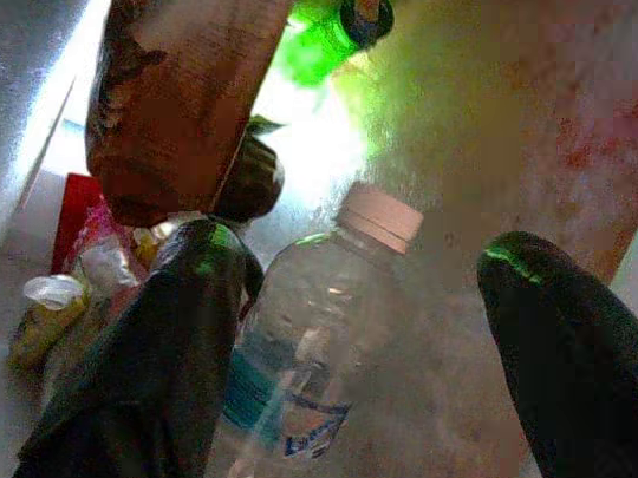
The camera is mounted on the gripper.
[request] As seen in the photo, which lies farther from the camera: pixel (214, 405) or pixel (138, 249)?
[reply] pixel (138, 249)
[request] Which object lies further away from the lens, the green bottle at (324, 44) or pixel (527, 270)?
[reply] green bottle at (324, 44)
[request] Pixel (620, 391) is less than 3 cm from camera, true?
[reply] no
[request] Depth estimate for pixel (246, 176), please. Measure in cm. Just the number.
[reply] 41.8
